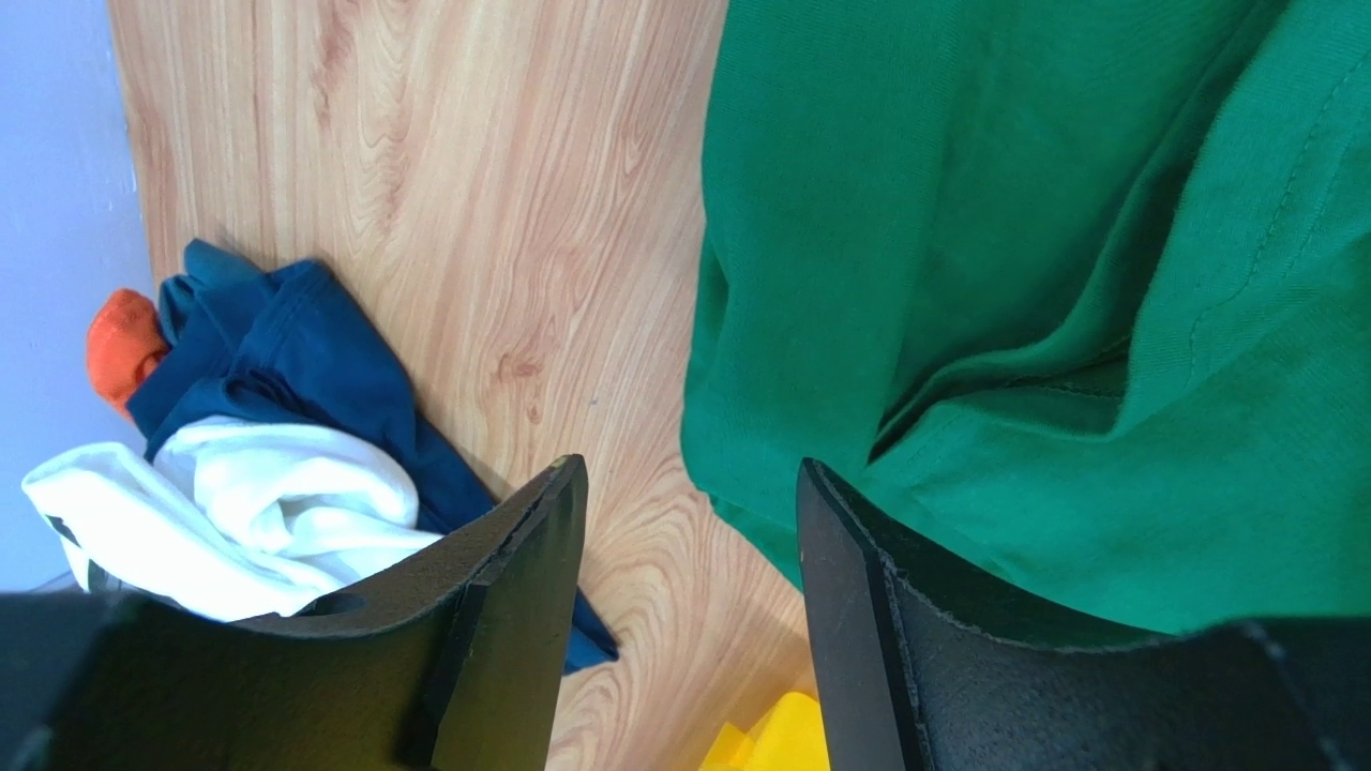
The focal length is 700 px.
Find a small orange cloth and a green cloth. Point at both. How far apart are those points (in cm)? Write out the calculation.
Small orange cloth: pixel (125, 346), depth: about 30.0 cm
Green cloth: pixel (1035, 308), depth: about 16.6 cm
Difference in the image plane: about 33.0 cm
Depth difference = 30.0 - 16.6 = 13.4 cm
Straight-line distance = sqrt(difference in the image plane^2 + depth difference^2) = sqrt(33.0^2 + 13.4^2) = 35.6 cm
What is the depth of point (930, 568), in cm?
9.0
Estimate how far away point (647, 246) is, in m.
0.218
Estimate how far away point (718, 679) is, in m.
0.296
